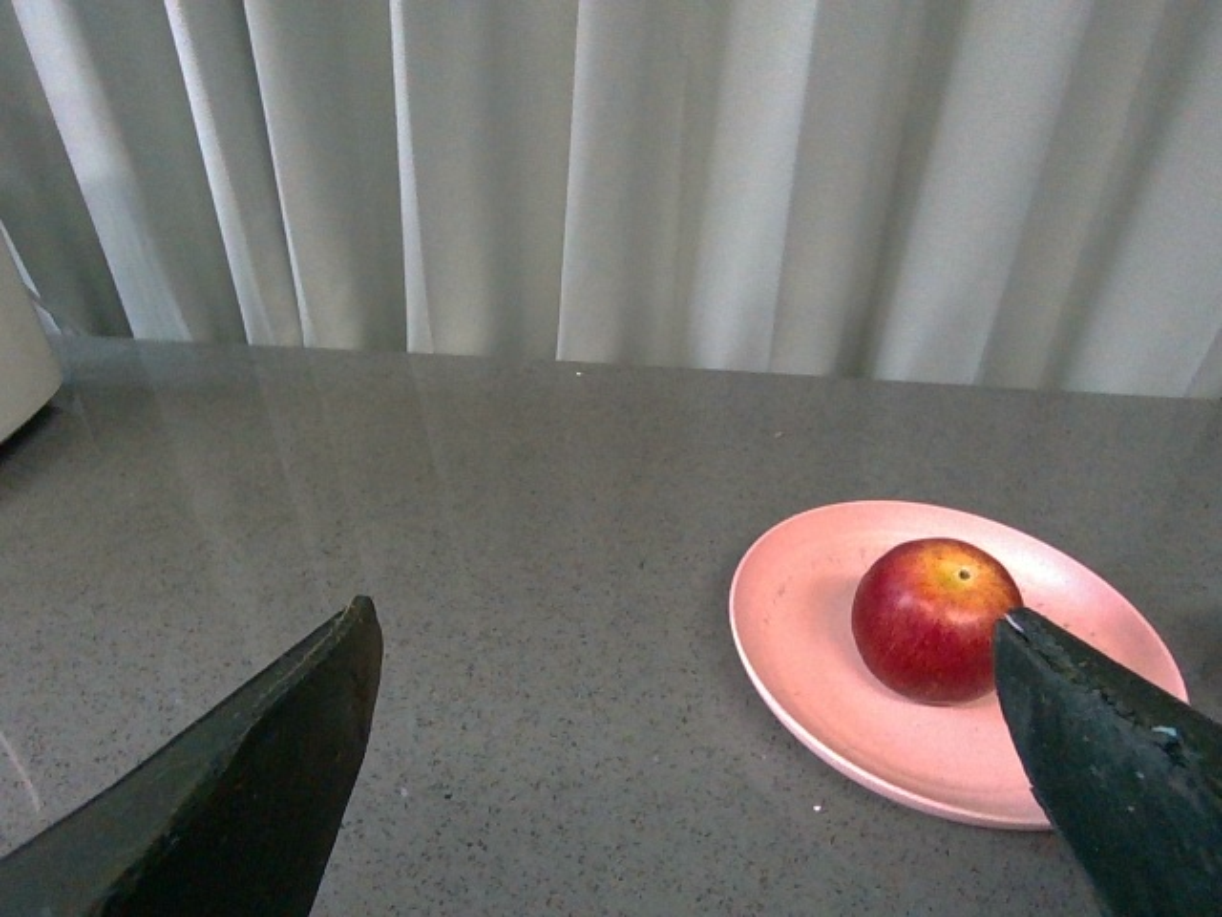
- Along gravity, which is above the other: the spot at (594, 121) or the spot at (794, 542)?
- The spot at (594, 121).
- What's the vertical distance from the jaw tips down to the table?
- 23.6 centimeters.
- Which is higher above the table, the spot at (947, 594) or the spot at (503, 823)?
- The spot at (947, 594).
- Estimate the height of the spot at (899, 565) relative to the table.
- 7.2 centimeters.
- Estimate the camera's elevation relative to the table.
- 30.8 centimeters.
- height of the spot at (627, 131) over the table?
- 21.5 centimeters.
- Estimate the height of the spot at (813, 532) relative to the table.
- 2.1 centimeters.
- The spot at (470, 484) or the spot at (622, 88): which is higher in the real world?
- The spot at (622, 88).
